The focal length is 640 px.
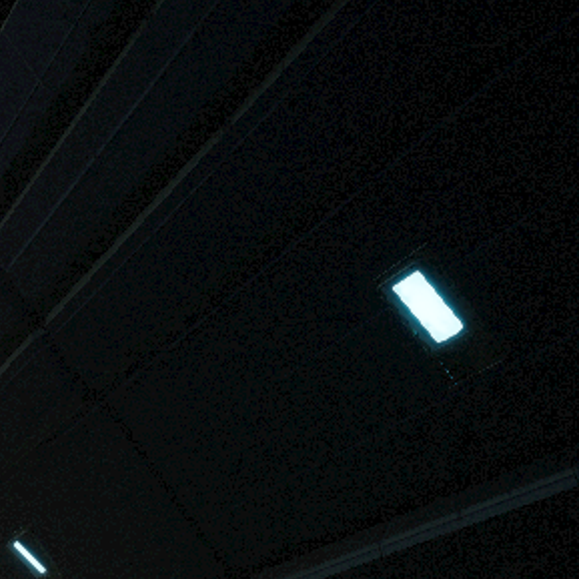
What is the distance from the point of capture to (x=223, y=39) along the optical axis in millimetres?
4463

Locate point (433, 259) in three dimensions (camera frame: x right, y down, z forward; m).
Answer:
(0.89, -0.16, 4.47)

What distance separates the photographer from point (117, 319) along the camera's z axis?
5341mm

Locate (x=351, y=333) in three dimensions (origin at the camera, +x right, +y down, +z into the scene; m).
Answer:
(0.42, 0.34, 4.81)

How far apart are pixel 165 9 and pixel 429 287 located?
255cm

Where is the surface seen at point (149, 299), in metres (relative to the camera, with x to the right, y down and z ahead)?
(-1.16, 0.09, 5.17)

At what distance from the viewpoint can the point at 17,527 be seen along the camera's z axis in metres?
6.95

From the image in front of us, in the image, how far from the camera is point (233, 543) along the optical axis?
18.7 feet

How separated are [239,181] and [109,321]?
1718mm

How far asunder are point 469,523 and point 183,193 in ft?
10.2

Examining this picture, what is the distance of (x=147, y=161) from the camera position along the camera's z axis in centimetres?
488

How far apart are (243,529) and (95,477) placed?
1.72 meters

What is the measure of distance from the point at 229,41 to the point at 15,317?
317 centimetres

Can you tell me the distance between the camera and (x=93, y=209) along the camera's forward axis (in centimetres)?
517

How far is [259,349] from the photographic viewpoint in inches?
202

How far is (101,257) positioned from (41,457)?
2.61 metres

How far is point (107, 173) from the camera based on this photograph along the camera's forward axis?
5042mm

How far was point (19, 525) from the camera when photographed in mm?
6931
